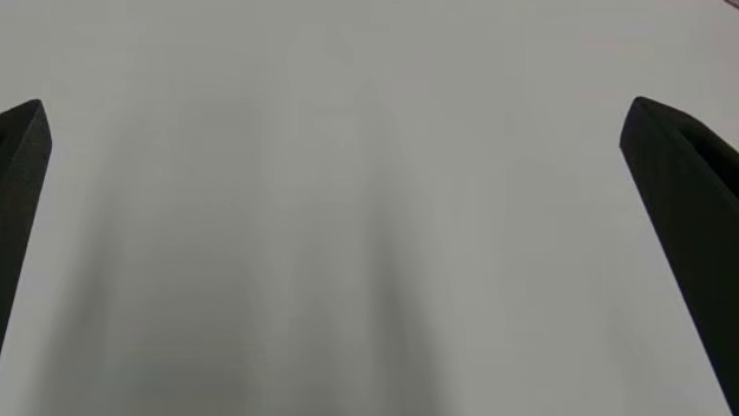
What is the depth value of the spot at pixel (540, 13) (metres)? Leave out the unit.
0.407

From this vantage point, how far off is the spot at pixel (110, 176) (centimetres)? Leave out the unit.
30.9

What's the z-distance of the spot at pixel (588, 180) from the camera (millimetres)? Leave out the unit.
324

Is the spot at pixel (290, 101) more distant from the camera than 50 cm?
No

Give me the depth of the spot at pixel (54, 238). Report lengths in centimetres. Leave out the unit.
28.4

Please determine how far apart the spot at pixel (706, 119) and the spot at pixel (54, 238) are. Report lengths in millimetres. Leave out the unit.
285

